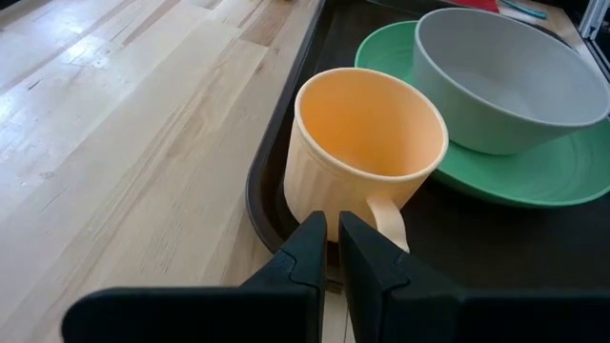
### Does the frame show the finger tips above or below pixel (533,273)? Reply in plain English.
In the frame, the finger tips are above pixel (533,273).

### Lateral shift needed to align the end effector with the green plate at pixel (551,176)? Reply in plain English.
The lateral move that lines the hand up with the green plate is 8.4 inches to the right.

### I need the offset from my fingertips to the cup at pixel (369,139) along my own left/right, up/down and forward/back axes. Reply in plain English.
Expressed in the hand's own frame, the displacement to the cup at pixel (369,139) is 1.3 inches to the right, 0.1 inches up and 4.7 inches forward.

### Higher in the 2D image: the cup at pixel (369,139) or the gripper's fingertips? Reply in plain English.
In the 2D image, the cup at pixel (369,139) appears higher than the gripper's fingertips.

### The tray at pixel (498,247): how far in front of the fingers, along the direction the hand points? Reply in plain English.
Along the gripper's pointing direction, the tray lies ahead of the fingertips by 4.3 inches.

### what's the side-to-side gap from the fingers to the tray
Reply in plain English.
Lining my fingers up with the tray takes a sideways move of 5.5 inches to the right.

